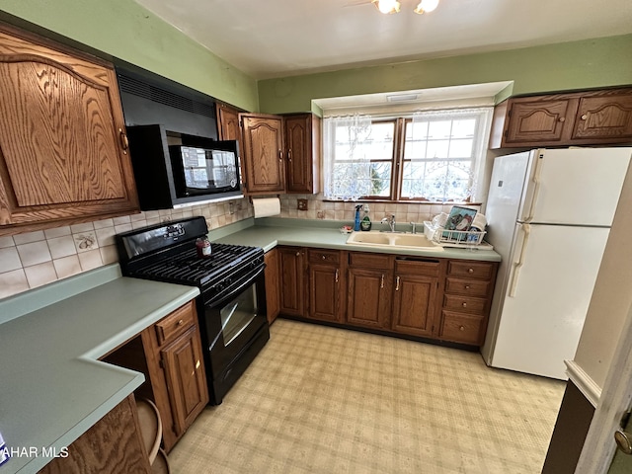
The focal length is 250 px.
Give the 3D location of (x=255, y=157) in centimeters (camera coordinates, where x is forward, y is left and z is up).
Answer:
(236, 57, 74)

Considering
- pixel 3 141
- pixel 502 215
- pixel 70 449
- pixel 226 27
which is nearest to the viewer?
pixel 70 449

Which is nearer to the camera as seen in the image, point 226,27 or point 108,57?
point 108,57

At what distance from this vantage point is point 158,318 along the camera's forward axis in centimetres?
121

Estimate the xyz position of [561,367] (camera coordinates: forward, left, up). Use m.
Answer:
(1.84, -1.79, -0.95)

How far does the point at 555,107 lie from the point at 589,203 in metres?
0.83

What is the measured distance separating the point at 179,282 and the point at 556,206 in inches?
93.7

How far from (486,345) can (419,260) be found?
87 cm

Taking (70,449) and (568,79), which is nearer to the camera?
(70,449)

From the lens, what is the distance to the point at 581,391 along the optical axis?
83 centimetres

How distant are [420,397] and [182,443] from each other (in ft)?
5.03

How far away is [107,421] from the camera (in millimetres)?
784

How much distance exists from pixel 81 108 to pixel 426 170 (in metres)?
2.56

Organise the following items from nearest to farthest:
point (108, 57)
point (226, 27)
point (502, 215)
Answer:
point (108, 57)
point (226, 27)
point (502, 215)

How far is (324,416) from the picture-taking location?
1630 millimetres

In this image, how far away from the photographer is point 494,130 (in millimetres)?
2219

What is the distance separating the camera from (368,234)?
2.60 metres

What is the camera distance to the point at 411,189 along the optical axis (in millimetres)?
2611

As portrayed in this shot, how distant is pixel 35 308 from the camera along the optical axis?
1231mm

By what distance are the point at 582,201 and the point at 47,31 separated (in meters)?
2.83

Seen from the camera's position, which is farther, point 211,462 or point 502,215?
point 502,215

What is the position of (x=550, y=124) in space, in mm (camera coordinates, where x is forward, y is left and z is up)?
(1906, -1765, 844)

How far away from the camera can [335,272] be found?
7.75ft
